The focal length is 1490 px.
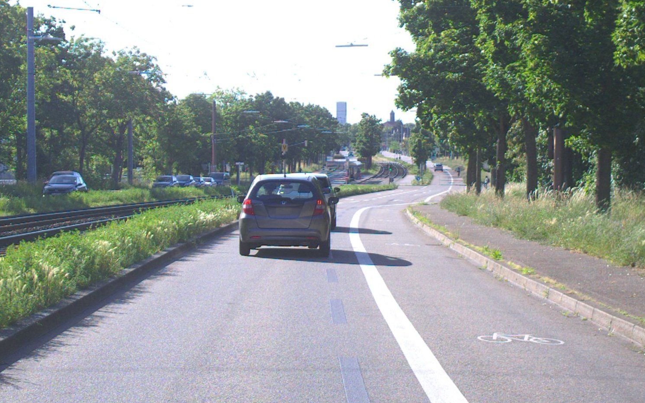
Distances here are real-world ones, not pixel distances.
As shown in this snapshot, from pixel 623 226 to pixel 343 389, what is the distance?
17789mm

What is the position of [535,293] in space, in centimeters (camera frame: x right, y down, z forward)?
(288, 124, 2022)

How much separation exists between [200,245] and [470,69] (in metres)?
16.7

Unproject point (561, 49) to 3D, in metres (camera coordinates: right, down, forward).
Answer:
(4.77, -3.01, 29.70)

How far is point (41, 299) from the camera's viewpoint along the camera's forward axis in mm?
13487

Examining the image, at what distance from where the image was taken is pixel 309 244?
88.8ft

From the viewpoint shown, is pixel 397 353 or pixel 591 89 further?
pixel 591 89

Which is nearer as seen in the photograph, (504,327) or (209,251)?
(504,327)

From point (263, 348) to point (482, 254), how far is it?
1723 centimetres

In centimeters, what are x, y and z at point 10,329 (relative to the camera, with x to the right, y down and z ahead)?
(-262, 107, 1247)

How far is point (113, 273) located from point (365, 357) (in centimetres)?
724

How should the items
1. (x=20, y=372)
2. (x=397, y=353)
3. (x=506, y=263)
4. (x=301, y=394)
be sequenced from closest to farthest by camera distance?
(x=301, y=394), (x=20, y=372), (x=397, y=353), (x=506, y=263)

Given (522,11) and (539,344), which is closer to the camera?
(539,344)

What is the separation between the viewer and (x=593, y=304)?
1701 centimetres

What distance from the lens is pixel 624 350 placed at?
44.0 ft

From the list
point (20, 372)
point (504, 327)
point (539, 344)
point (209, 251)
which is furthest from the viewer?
point (209, 251)

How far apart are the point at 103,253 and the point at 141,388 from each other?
812cm

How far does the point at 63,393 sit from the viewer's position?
1002 cm

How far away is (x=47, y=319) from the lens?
13.6 meters

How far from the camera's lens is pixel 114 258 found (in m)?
19.3

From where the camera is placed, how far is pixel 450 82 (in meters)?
41.9

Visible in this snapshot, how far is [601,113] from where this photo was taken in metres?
30.1

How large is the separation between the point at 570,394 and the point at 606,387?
1.76 ft
